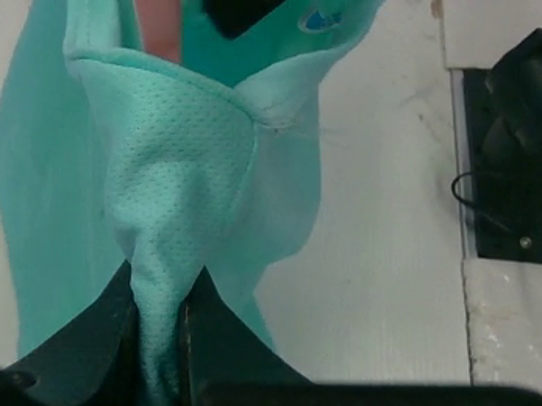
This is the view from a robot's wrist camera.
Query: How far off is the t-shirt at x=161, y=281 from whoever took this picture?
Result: 105mm
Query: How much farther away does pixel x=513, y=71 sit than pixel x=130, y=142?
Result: 377mm
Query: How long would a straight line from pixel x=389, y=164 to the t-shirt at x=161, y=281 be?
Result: 505mm
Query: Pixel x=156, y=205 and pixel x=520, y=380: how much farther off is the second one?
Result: 401mm
